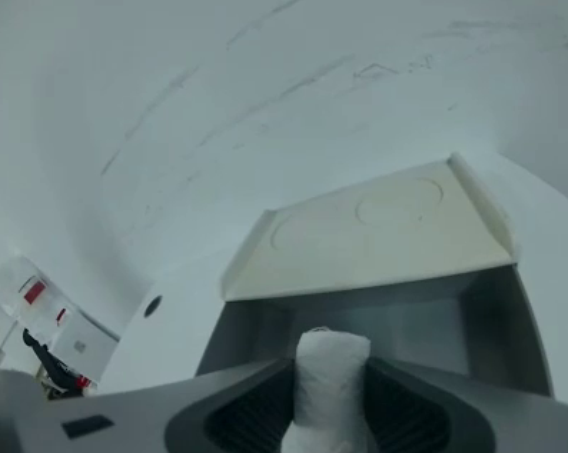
nearer the camera? the small white roll at (329, 393) or pixel (211, 269)
the small white roll at (329, 393)
I'd like to know how much farther pixel (198, 216) is than pixel (231, 72) from where the camera is. [m]
0.140 m
Please compute the straight-line distance between pixel (158, 195) and the small white roll at (329, 393). [m]
0.416 m
Distance of pixel (158, 195) from the lens in m?
0.385 m
I'm trying to figure out if pixel (136, 302) or pixel (301, 103) is closer to the camera. Which?
pixel (301, 103)
If I drew a straight line from pixel (198, 216) to pixel (239, 379), how long would it be in m?
0.361 m
